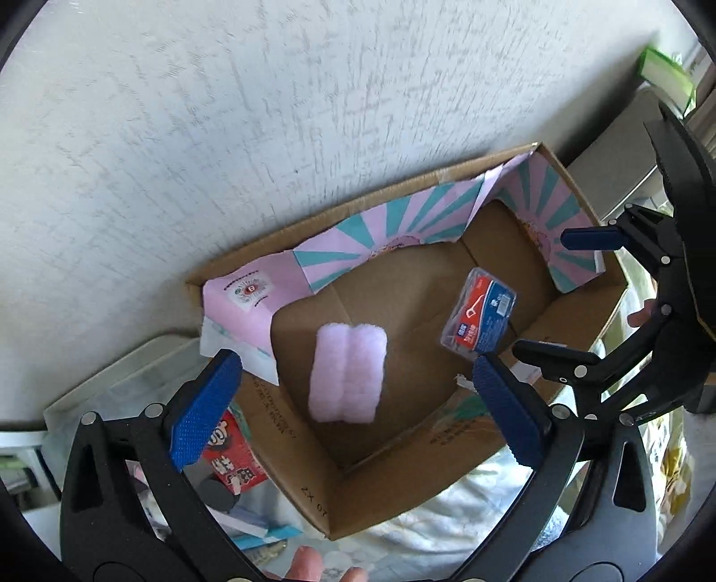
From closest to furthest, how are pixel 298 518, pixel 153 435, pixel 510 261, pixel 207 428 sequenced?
pixel 153 435 → pixel 207 428 → pixel 298 518 → pixel 510 261

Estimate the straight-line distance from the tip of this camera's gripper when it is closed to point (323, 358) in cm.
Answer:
7.4

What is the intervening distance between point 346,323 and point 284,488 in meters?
0.129

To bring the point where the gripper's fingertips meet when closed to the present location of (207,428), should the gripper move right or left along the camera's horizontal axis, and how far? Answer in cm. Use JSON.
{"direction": "left", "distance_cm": 5.1}

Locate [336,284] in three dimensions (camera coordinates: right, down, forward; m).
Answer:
(-0.017, -0.001, 0.219)

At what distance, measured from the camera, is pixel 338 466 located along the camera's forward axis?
18.6 cm

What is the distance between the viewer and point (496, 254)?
0.241 meters

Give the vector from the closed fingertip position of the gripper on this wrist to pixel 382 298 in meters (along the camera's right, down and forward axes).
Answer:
(0.020, -0.024, 0.090)

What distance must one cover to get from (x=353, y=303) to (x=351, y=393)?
0.070m

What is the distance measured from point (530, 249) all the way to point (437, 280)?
0.387ft

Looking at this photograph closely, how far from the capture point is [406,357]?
0.689 feet

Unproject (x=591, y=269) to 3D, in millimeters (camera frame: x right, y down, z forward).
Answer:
(206, -14, 176)

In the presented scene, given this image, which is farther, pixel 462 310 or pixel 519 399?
pixel 462 310

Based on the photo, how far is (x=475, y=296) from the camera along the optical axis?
22.2 centimetres

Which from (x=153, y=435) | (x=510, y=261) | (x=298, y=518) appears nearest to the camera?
(x=153, y=435)

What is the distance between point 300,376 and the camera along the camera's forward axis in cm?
20.1

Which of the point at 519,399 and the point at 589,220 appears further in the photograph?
the point at 589,220

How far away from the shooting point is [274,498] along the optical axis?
0.558ft

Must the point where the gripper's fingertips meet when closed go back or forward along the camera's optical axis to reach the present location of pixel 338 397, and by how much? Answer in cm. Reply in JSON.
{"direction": "forward", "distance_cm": 6.1}

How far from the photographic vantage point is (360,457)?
0.188 m

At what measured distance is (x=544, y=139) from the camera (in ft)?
0.696

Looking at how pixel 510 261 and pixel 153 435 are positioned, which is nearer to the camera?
pixel 153 435

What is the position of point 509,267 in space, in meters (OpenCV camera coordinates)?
(0.149, -0.018, 0.239)

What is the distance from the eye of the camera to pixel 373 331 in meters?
0.205

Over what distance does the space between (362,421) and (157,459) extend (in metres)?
0.165

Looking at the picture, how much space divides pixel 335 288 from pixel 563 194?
0.215 metres

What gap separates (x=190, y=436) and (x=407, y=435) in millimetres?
167
